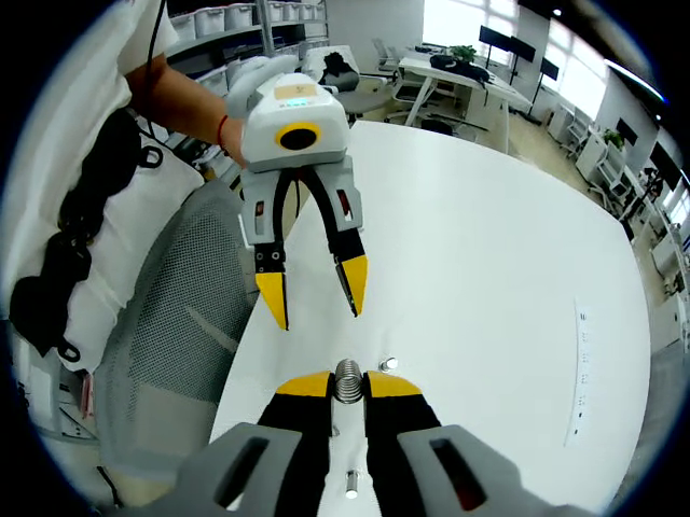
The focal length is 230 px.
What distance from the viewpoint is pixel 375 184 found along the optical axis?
43.0cm

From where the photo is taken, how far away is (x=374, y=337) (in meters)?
0.287

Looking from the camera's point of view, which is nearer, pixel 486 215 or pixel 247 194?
pixel 247 194

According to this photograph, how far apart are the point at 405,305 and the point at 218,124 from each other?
331 millimetres

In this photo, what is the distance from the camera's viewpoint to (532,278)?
0.315m

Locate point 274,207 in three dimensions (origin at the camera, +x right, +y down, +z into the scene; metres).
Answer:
(-0.058, -0.046, 0.165)

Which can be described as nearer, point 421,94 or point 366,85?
point 421,94

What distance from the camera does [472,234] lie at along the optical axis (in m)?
0.365

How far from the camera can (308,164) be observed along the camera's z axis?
16.4 centimetres

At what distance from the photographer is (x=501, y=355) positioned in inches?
10.18

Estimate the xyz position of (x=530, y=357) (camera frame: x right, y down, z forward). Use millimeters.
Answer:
(285, 141, 250)

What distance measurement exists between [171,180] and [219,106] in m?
0.106

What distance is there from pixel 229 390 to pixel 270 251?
22.7 centimetres

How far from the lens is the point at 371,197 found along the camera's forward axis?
41.2 cm

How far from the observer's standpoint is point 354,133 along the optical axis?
0.543m

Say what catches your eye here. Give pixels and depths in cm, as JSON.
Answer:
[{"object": "spring", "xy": [347, 377], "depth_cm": 10.5}]

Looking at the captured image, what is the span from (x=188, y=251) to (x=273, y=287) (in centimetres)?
18.5

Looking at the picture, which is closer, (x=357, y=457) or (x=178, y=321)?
(x=357, y=457)
